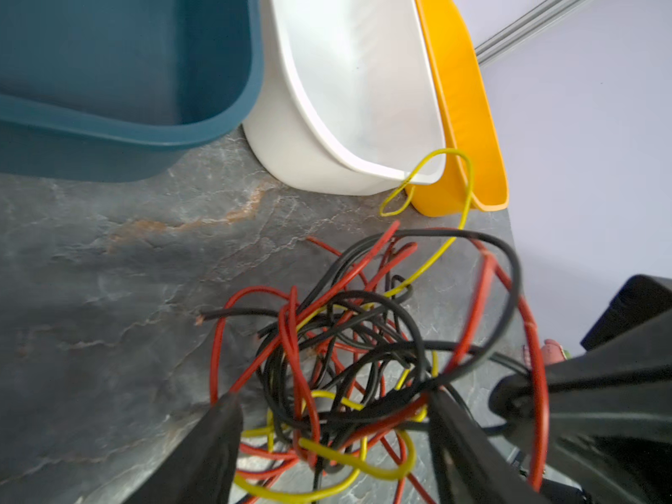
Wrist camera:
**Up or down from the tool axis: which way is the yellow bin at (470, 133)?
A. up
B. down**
A

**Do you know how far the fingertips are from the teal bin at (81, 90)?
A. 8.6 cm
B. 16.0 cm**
B

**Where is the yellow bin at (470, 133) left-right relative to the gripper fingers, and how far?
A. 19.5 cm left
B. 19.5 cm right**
B

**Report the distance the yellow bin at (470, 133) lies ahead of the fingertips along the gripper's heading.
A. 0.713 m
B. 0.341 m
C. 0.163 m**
B

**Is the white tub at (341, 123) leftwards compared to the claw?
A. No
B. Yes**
A

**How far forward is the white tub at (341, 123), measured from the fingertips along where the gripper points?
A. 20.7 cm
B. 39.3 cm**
A

